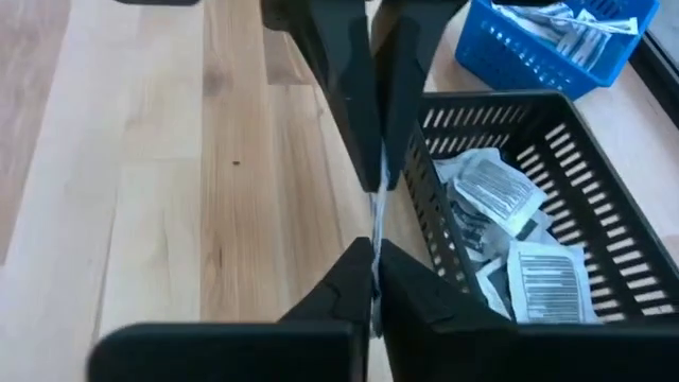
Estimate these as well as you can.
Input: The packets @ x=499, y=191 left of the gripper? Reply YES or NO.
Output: NO
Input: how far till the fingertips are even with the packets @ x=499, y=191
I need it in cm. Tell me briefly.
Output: 9.4 cm in the pointing direction.
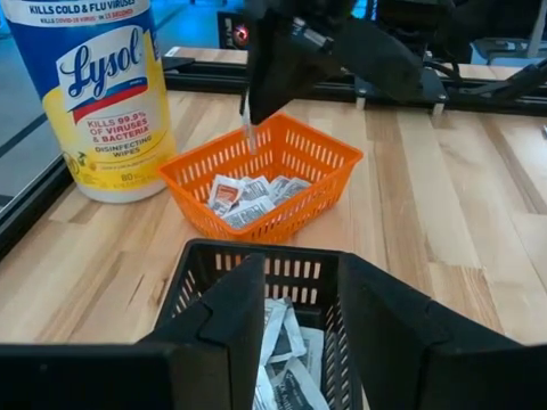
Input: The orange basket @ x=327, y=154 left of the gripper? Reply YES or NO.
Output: NO
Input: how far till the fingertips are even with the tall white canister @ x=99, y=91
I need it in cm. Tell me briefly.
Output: 21.6 cm in the pointing direction.
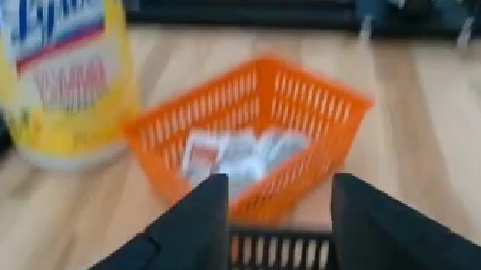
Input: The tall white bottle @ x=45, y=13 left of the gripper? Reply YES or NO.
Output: YES
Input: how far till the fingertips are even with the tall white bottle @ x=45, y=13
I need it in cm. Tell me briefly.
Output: 20.8 cm in the pointing direction.
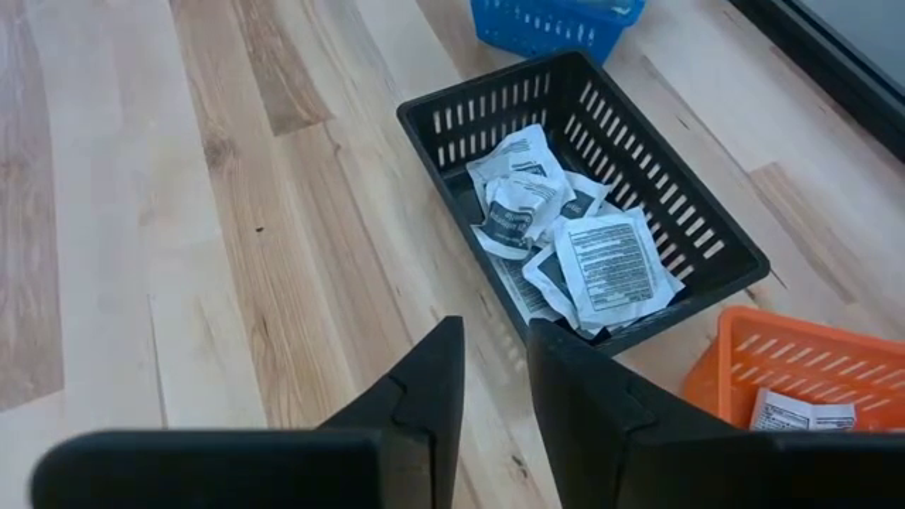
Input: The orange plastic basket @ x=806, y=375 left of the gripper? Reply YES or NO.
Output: NO
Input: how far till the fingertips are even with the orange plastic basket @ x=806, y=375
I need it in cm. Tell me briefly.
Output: 6.9 cm in the pointing direction.
